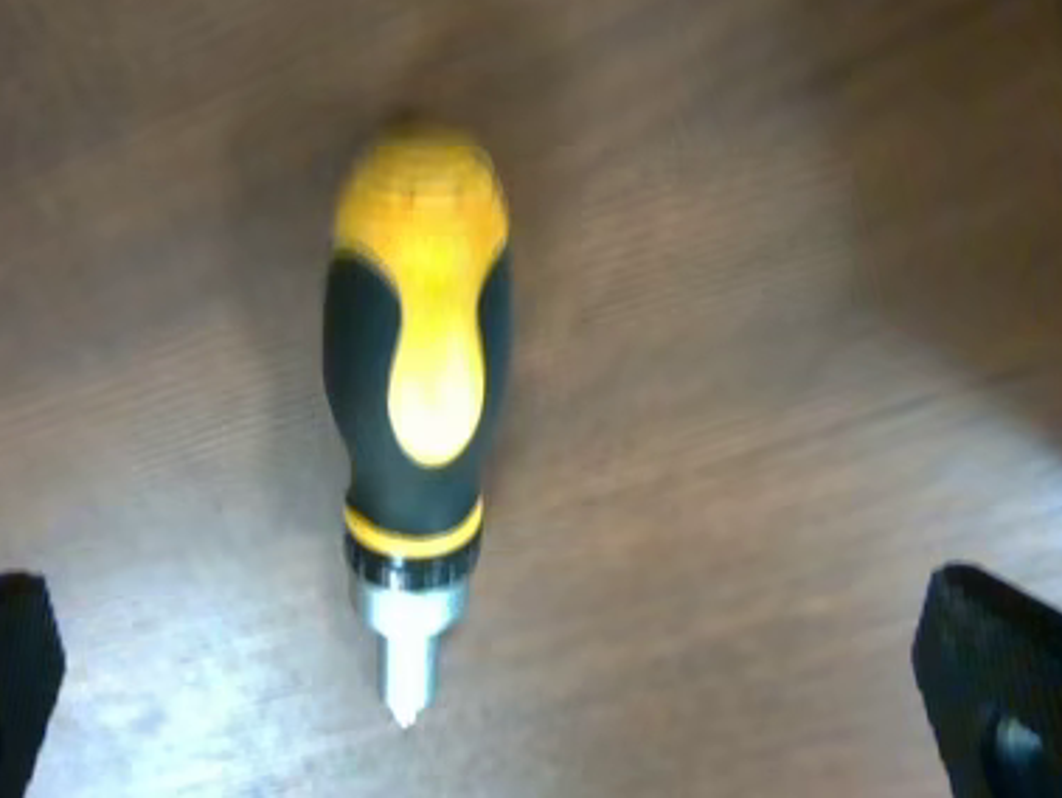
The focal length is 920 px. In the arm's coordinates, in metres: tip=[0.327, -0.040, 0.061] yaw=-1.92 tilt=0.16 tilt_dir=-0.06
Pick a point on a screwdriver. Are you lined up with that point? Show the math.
Screwdriver: at (420, 265)
Going straight down, the gripper lands at: (504, 412)
Error right in the picture ~ -0.012 m
Error up in the picture ~ 0.025 m
Picture right, in the arm's axes = (cos(yaw), sin(yaw)) = (cos(-1.92), sin(-1.92)) = (-0.342, -0.940)
Picture up, in the arm's axes = (-sin(yaw), cos(yaw)) = (0.940, -0.342)
Move = error right * picture right + error up * picture up = -0.012 * (-0.342, -0.940) + 0.025 * (0.940, -0.342) = (0.028, 0.003) m
Target = tip + move = (0.327, -0.040) + (0.028, 0.003) = (0.355, -0.037) m
Distance to move = sqrt(0.028**2 + 0.003**2) = 0.028 m
Lined up (within 0.02 m)? 0.028 >= 0.02, so no
